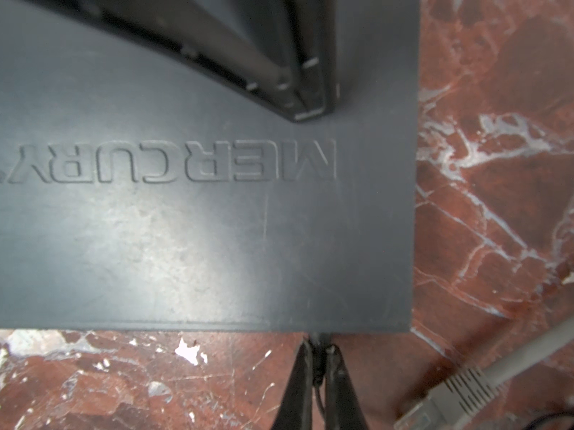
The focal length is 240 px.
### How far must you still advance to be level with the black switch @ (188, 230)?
0.9cm

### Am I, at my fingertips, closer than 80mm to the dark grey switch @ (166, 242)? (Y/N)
Y

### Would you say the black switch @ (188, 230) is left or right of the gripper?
left

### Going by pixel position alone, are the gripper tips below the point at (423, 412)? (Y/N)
N

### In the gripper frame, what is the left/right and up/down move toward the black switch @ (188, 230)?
left 4.1cm and up 4.7cm

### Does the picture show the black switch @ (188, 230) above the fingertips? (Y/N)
Y

